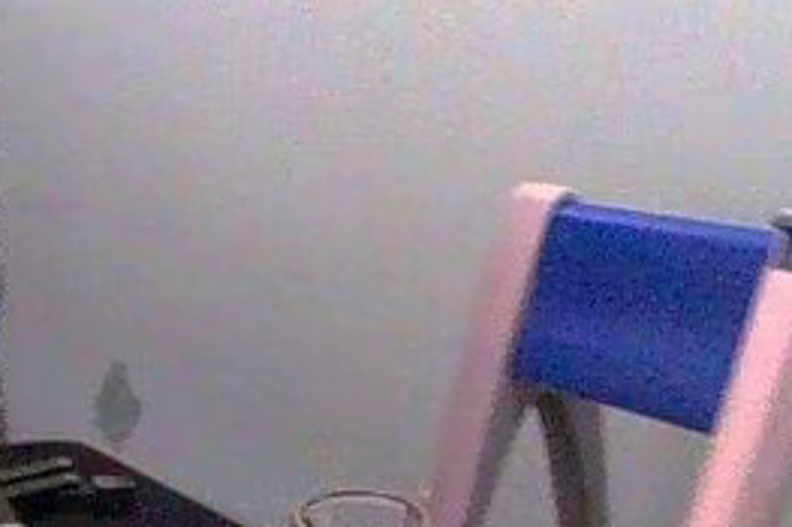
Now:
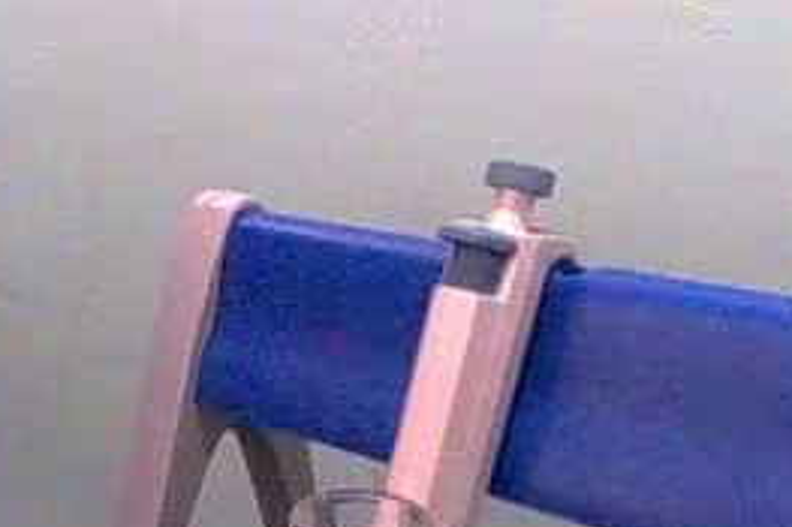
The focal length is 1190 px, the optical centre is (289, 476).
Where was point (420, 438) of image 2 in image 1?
[742, 409]
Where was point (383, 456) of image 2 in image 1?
[703, 427]
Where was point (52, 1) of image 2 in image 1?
[355, 6]
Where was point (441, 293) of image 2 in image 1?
[771, 276]
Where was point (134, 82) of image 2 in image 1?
[432, 81]
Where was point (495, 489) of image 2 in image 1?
out of view
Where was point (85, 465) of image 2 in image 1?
[363, 436]
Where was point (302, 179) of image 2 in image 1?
[597, 171]
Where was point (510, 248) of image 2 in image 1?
out of view
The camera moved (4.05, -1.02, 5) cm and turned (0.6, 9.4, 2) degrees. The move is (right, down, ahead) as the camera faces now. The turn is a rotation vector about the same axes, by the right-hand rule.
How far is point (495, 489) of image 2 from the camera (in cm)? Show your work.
Match in image 1: out of view, so can't triangulate
Estimated depth ≈ 33.3 cm
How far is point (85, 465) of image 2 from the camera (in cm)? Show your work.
Match in image 1: (363, 436)
Lens distortion: small
Corrected for the turn = (363, 436) rotated by (-0.6, -9.4, -2) degrees = (166, 449)
Disparity in x = 166 - 85 = 81 px
Pixels from centre = 166 - 289 = -123 px
Depth = (focal length * move right - pixels from centre * move ahead) / disparity = (1190 * 4.05 - (-123) * 5) / 81 = (4819.5 - (-615)) / 81 = 5434.5 / 81 = 67.1 cm
